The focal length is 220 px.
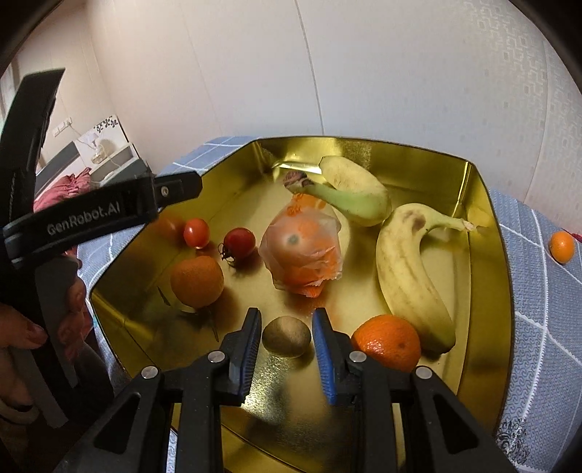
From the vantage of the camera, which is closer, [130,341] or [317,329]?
[317,329]

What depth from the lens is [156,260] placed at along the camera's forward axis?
7.87 inches

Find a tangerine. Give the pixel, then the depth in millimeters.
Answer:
[387,342], 90 millimeters

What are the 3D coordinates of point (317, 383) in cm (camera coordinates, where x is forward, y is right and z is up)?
(11.6, 1.8, -7.7)

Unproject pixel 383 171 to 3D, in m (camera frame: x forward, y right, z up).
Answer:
(0.221, 0.109, 0.092)

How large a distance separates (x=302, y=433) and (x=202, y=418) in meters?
0.080

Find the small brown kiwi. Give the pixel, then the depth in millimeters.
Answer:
(287,335), 114 millimeters

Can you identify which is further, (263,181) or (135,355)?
(263,181)

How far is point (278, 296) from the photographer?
164 millimetres

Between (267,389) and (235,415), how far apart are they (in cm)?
2.7

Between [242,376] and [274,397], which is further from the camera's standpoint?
[274,397]

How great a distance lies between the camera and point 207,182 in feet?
0.769

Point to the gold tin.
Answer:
(487, 291)

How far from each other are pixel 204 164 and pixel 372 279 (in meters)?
0.383

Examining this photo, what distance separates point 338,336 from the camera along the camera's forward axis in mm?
93

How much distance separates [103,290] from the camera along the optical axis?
0.152 m

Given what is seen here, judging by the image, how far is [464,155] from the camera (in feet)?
0.747

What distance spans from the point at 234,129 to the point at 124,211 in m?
0.601

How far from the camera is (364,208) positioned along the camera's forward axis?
5.53 inches

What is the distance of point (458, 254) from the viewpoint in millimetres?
148
